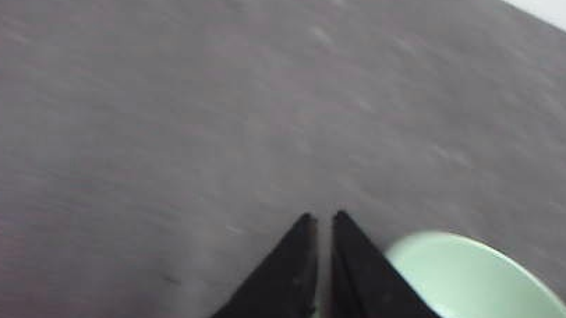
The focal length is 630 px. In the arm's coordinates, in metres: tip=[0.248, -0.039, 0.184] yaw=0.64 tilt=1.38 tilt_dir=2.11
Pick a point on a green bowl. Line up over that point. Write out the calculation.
Green bowl: pixel (496, 303)
Where the gripper would land: below the image
Error right in the image ~ 0.166 m
Error up in the image ~ 0.127 m
Image right, in the arm's axes = (cos(yaw), sin(yaw)) = (cos(0.64), sin(0.64)) = (0.802, 0.597)
Image up, in the arm's axes = (-sin(yaw), cos(yaw)) = (-0.597, 0.802)
Move = error right * image right + error up * image up = 0.166 * (0.802, 0.597) + 0.127 * (-0.597, 0.802) = (0.057, 0.201) m
Goal = tip + move = (0.248, -0.039) + (0.057, 0.201) = (0.305, 0.162) m
Distance to move = sqrt(0.057**2 + 0.201**2) = 0.209 m
Lined up before the move (within 0.02 m)? 0.209 >= 0.02, so no
